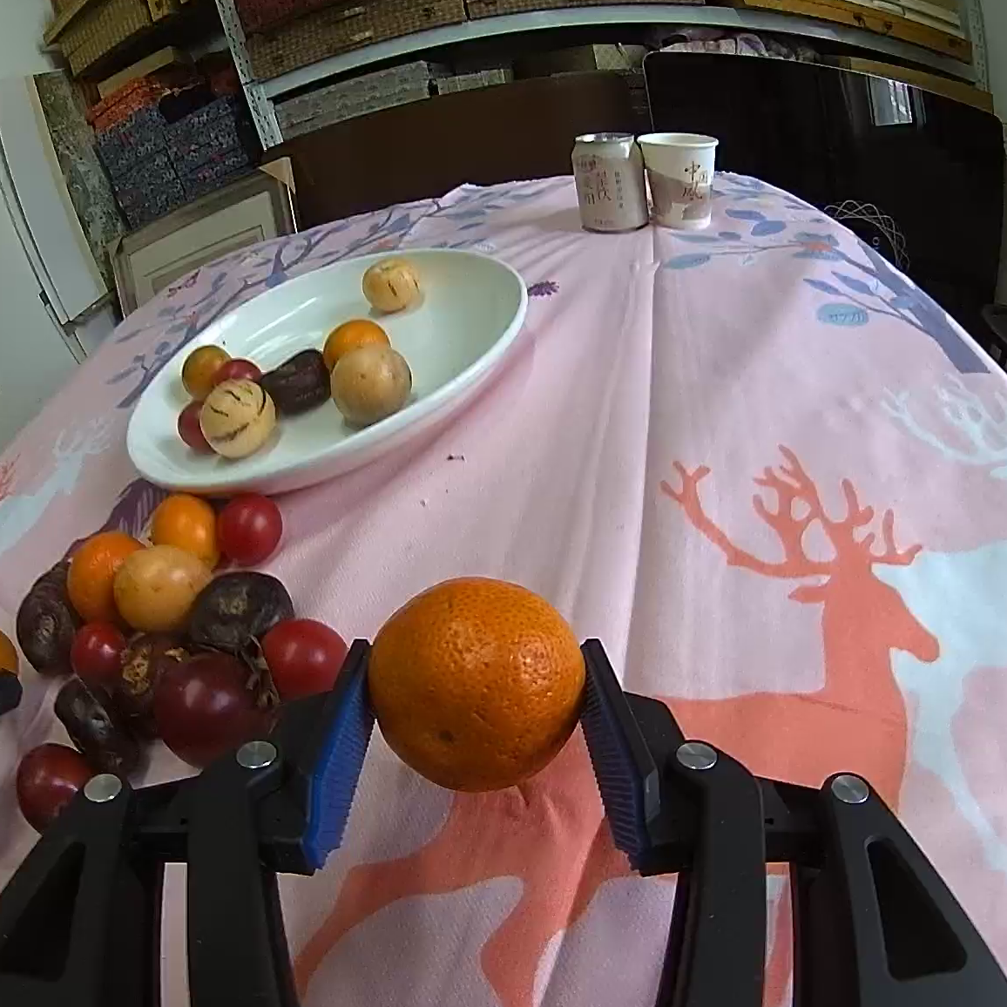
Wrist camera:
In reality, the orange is 4.4 centimetres wide.
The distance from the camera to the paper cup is 36.9 centimetres.
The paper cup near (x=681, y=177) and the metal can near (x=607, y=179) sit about 6.6 centimetres from each other.
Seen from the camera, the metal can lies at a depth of 39.2 centimetres.
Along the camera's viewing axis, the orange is 9.5 centimetres out.
